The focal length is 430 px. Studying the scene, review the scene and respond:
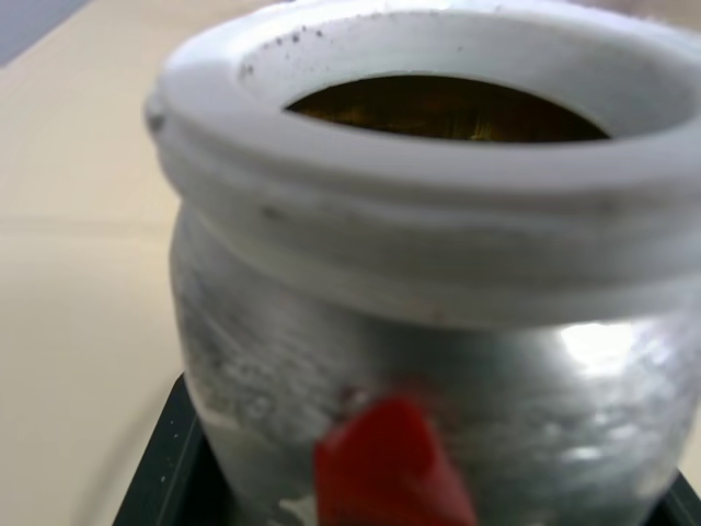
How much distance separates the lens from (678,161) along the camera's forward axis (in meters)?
0.11

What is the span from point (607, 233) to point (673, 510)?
7.9cm

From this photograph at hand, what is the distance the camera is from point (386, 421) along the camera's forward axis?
8.5 cm

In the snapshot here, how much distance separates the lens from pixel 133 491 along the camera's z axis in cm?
7.6

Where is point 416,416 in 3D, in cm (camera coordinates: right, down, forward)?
(1.3, 3.0, 8.6)

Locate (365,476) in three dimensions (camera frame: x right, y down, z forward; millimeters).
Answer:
(3, 39, 78)

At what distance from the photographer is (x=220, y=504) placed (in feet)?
0.21

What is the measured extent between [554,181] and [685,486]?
7.6 centimetres

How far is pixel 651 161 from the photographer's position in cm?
11.4

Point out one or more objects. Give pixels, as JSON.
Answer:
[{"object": "empty jar", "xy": [438, 328]}]

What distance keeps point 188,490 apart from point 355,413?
3.9 cm

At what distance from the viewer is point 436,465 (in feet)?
0.27

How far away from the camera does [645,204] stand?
0.12 metres

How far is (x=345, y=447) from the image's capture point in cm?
8.1

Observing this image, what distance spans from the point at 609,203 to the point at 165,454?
12.1 centimetres
